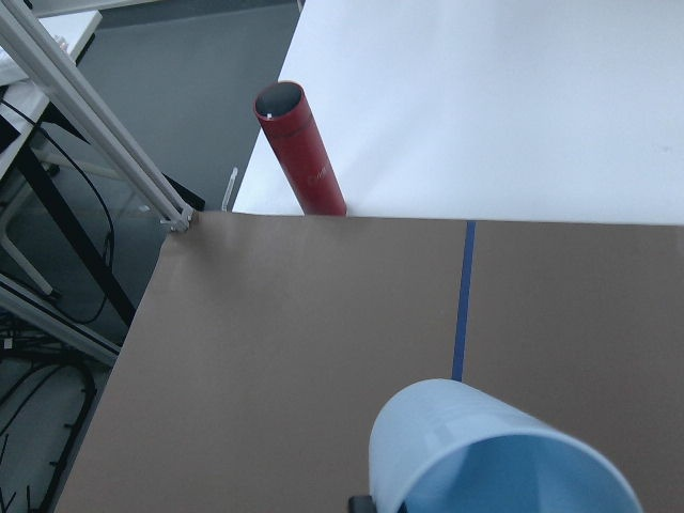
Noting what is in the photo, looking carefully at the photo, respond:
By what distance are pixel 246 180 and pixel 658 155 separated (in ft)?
2.027

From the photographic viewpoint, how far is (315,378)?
52.7 centimetres

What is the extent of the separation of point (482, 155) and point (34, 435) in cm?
143.1

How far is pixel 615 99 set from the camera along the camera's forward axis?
75.3 cm

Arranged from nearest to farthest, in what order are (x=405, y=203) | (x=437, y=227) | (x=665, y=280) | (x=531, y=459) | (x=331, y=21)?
(x=531, y=459)
(x=665, y=280)
(x=437, y=227)
(x=405, y=203)
(x=331, y=21)

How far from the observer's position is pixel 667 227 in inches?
20.48

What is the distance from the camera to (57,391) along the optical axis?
4.784 ft

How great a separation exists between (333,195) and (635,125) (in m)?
0.451

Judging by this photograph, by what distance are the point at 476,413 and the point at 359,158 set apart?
682 millimetres

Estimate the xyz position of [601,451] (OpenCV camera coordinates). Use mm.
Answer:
(225, 167, 431)

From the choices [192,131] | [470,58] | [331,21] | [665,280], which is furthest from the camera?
[192,131]

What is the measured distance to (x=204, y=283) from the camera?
0.619 meters

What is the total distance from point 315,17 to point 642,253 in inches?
31.83

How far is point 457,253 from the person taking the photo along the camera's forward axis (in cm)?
56.3

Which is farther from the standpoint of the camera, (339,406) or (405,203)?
(405,203)

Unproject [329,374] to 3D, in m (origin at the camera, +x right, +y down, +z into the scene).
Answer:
(-0.014, 0.122, 0.527)

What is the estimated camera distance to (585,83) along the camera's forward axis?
2.564ft

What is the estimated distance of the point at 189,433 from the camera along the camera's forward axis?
1.732 feet

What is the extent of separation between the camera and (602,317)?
49.0 centimetres

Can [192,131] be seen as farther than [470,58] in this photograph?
Yes

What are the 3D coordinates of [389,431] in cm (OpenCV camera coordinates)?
(1.6, 5.9, 17.0)

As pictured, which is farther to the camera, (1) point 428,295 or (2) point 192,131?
(2) point 192,131

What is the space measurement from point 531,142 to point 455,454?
2.169ft
